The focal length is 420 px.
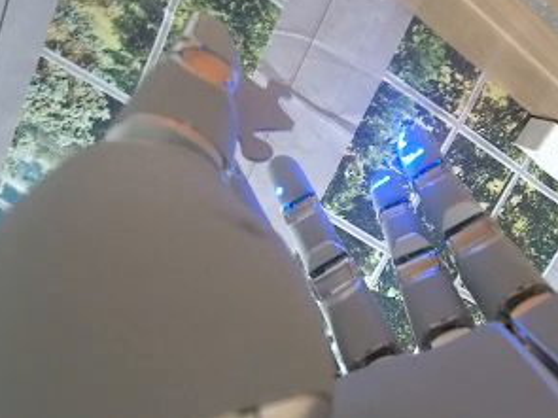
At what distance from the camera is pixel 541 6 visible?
0.984 feet

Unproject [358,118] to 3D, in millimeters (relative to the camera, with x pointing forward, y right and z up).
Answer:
(581, 112, 113)

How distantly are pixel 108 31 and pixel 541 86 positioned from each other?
0.52 m

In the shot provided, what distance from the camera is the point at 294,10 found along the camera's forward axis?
561 millimetres

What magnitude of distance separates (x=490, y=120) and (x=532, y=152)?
7.3cm

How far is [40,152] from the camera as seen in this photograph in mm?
631

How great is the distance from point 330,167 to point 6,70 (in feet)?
1.32

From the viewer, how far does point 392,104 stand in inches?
22.61

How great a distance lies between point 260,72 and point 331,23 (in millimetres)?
109

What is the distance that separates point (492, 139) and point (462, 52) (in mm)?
121

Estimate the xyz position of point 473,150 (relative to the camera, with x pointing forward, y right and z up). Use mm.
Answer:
(579, 283, 79)

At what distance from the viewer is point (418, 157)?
0.16 metres

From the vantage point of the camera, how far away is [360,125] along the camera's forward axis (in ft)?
1.91

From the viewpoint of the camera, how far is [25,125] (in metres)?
0.62

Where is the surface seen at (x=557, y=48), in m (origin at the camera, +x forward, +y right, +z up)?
(0.339, 0.242, 0.130)

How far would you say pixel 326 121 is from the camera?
0.58 m

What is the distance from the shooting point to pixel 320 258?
0.15m

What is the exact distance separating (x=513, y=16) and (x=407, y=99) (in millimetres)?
228
